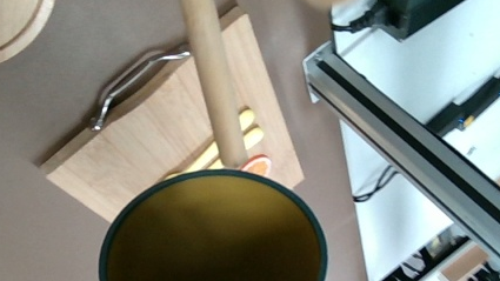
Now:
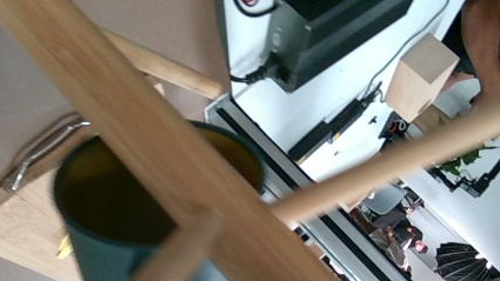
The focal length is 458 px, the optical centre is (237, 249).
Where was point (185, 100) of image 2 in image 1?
[280, 45]
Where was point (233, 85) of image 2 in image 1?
[336, 35]
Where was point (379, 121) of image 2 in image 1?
out of view
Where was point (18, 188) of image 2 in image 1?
[102, 127]
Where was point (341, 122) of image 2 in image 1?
[475, 104]
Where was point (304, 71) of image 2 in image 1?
[419, 9]
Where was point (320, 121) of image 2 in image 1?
[449, 102]
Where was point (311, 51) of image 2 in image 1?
out of view
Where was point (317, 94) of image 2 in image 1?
[442, 62]
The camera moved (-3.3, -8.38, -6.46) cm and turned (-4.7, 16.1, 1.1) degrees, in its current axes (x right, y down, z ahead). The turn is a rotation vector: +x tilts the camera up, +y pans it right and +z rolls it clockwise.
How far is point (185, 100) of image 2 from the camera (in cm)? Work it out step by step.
In image 1: (280, 45)
Lens distortion: small
Corrected for the turn = (280, 45) rotated by (4.7, -16.1, -1.1) degrees = (145, -5)
Shift in y = -5 - 100 = -105 px
Pixels from centre = -5 - 249 = -254 px
Depth = (focal length * move down - pixels from centre * move ahead) / shift = (458 * (-8.38) - (-254) * (-6.46)) / (-105) = (-3838.04 - 1640.84) / (-105) = -5478.88 / (-105) = 52.2 cm
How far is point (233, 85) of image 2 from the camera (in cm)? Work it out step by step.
In image 1: (336, 35)
Lens distortion: small
Corrected for the turn = (336, 35) rotated by (4.7, -16.1, -1.1) degrees = (203, -9)
Shift in y = -9 - 85 = -94 px
Pixels from centre = -9 - 249 = -258 px
Depth = (focal length * move down - pixels from centre * move ahead) / shift = (458 * (-8.38) - (-258) * (-6.46)) / (-94) = (-3838.04 - 1666.68) / (-94) = -5504.72 / (-94) = 58.6 cm
